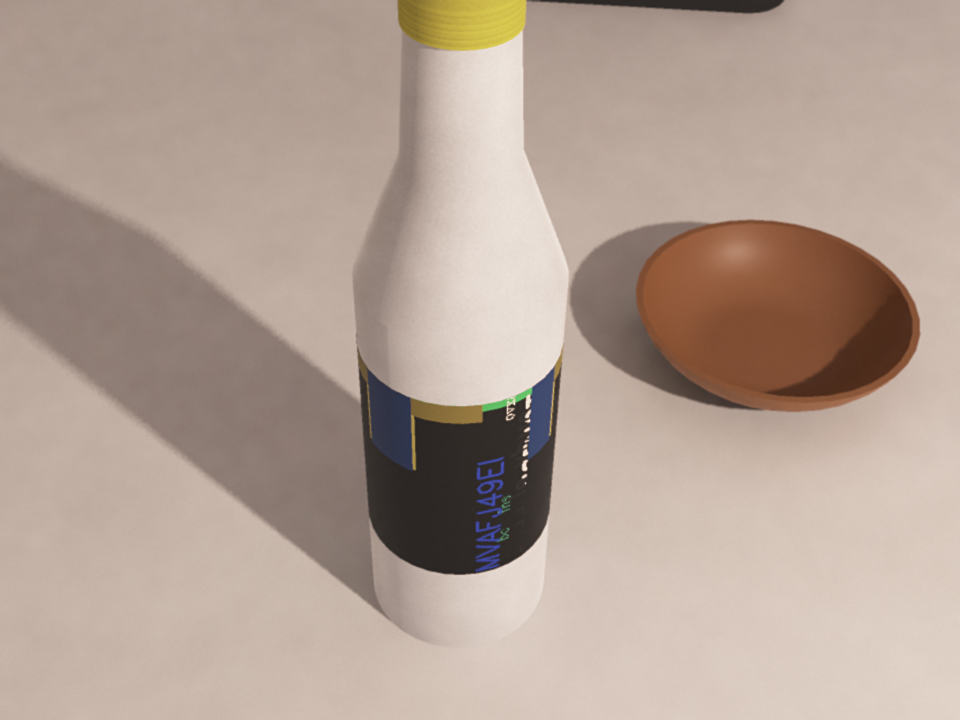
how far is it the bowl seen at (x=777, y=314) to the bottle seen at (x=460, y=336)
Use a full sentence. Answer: The vector from the bowl seen at (x=777, y=314) to the bottle seen at (x=460, y=336) has a length of 255 mm.
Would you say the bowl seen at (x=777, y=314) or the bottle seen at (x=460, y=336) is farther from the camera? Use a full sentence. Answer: Seen from the camera, of the bowl seen at (x=777, y=314) and the bottle seen at (x=460, y=336) the further one is the bowl.
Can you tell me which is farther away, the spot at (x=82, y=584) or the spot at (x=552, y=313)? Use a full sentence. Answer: Between the spot at (x=82, y=584) and the spot at (x=552, y=313), the greater distance from the camera belongs to the spot at (x=82, y=584).
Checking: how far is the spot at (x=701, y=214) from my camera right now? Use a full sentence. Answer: From where the picture was taken, the spot at (x=701, y=214) is about 597 mm away.
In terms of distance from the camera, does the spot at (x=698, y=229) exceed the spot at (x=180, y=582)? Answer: Yes.
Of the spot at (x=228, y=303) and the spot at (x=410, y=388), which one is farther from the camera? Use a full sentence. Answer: Of the spot at (x=410, y=388) and the spot at (x=228, y=303), the one farther from the camera is the spot at (x=228, y=303).
